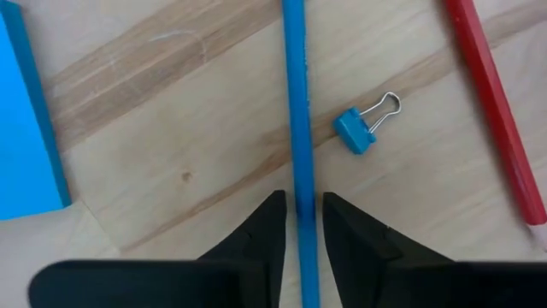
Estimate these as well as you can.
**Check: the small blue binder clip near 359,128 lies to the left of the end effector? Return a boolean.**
False

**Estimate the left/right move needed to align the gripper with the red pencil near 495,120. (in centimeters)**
6.8 centimeters to the right

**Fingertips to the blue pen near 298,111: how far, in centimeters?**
3.6 centimeters

